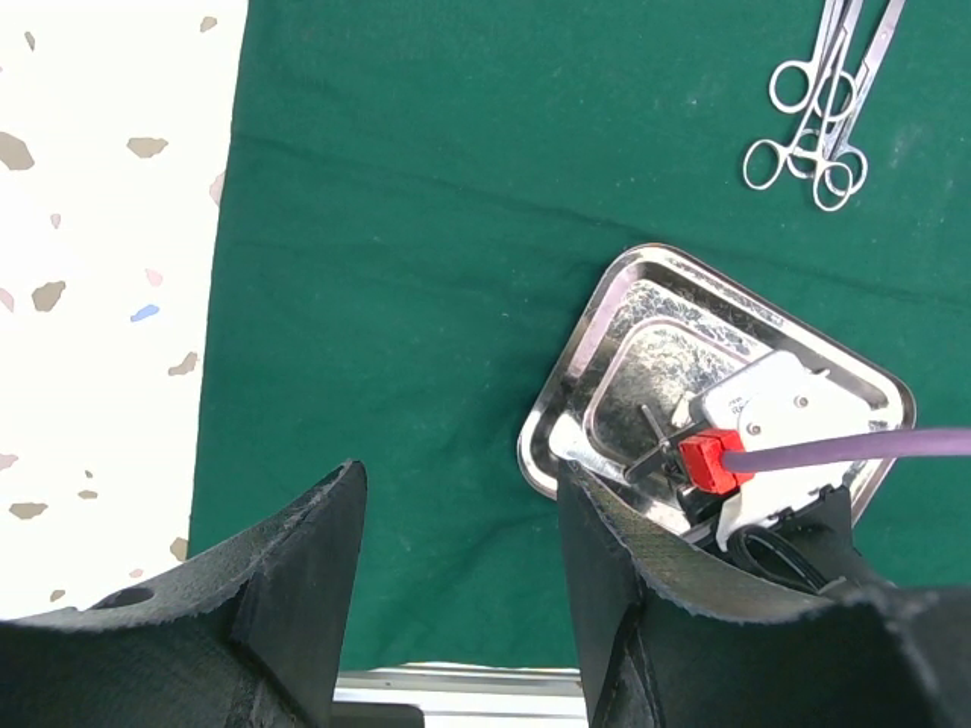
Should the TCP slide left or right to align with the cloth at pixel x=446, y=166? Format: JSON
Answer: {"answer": "left"}
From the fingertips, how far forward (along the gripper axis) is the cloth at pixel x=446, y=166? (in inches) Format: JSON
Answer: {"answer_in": 8.4}
